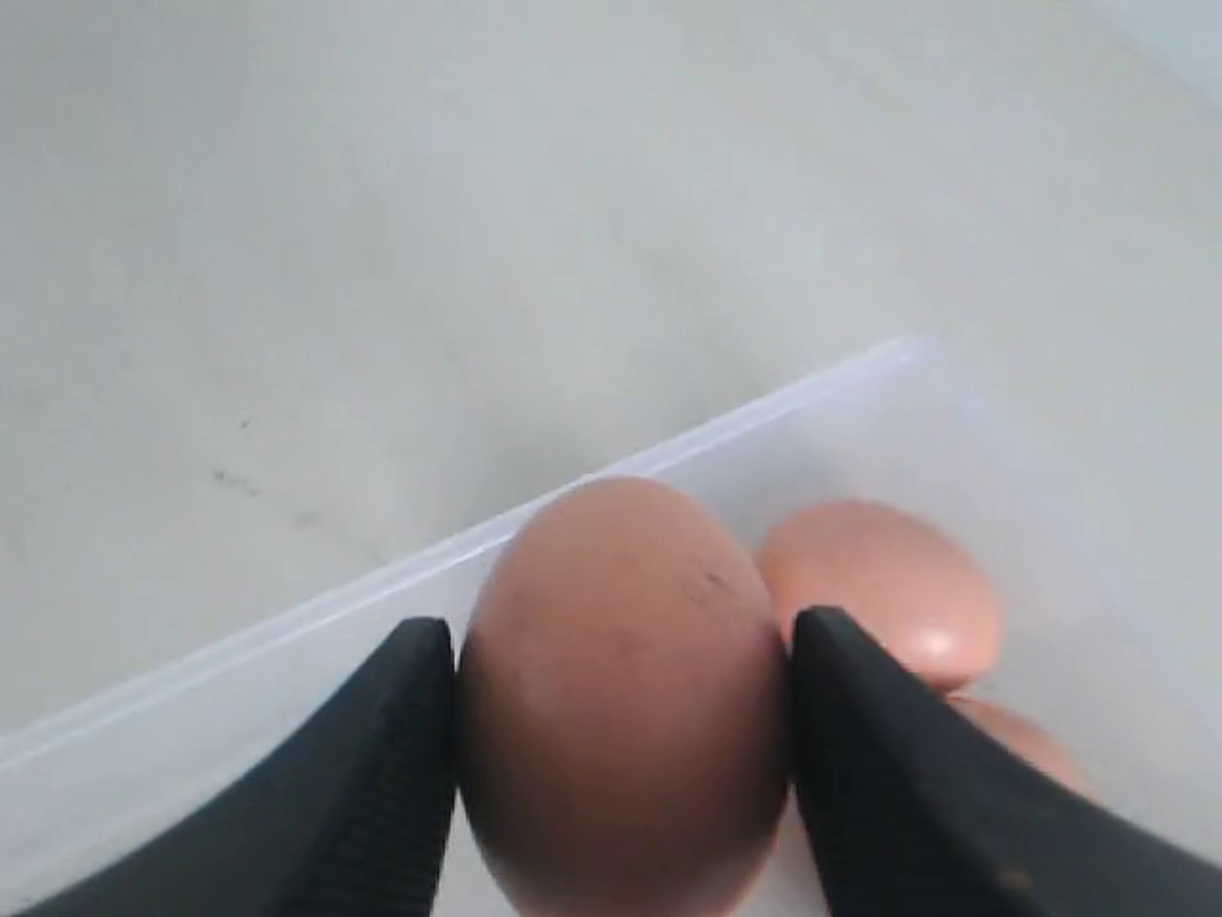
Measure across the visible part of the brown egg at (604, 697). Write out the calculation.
Actual span ≈ 3.8 cm
Endpoints: (461, 697), (783, 697)
Span in the image = 783 - 461 = 322 px
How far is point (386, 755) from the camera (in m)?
0.089
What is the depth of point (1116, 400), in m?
0.291
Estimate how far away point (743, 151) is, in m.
0.339
